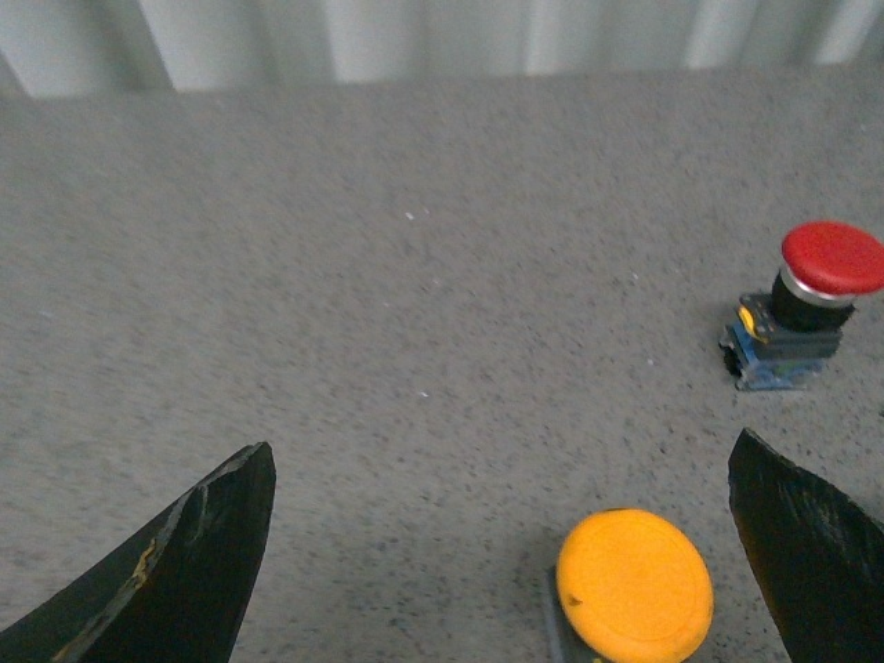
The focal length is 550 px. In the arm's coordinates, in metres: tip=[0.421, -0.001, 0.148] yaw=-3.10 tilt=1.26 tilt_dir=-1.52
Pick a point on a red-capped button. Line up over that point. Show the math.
Red-capped button: at (833, 256)
Going straight down, the gripper lands at: (476, 630)
Gap right in the picture ~ 0.137 m
Gap up in the picture ~ 0.107 m
Picture right, in the arm's axes = (cos(yaw), sin(yaw)) = (cos(-3.10), sin(-3.10)) = (-0.999, -0.042)
Picture up, in the arm's axes = (-sin(yaw), cos(yaw)) = (0.042, -0.999)
Move = gap right * picture right + gap up * picture up = 0.137 * (-0.999, -0.042) + 0.107 * (0.042, -0.999) = (-0.132, -0.113) m
Target = tip + move = (0.421, -0.001) + (-0.132, -0.113) = (0.289, -0.114) m
Distance to move = sqrt((-0.132)**2 + (-0.113)**2) = 0.174 m
Lined up before the move (within 0.02 m)? 0.174 >= 0.02, so no
